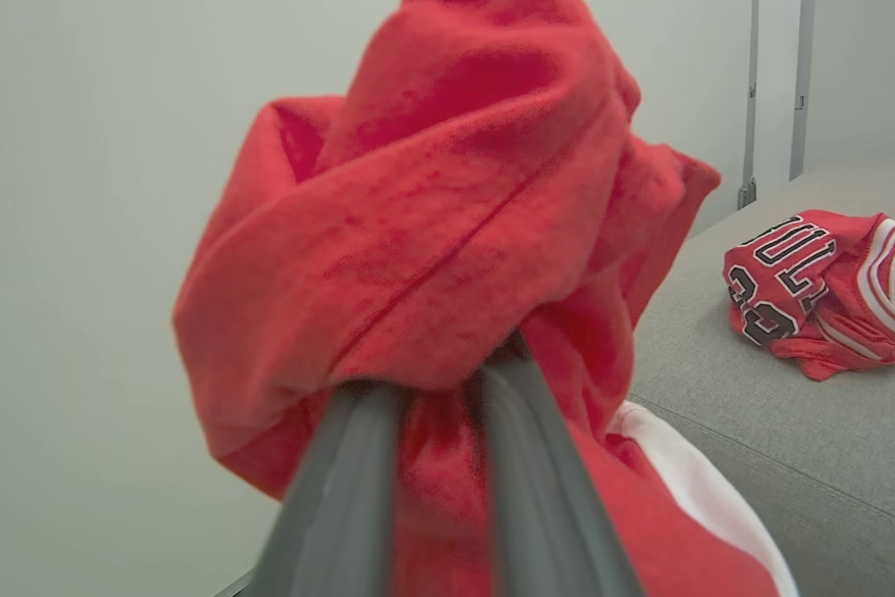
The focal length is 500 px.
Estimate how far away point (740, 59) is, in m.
1.242
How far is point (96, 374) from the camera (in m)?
0.523
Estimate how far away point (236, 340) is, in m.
0.083
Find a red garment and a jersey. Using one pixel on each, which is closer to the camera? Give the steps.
Red garment: pixel (455, 209), depth: about 7.1 cm
Jersey: pixel (832, 276), depth: about 45.0 cm
Comparison: 7.1 < 45.0
Answer: red garment
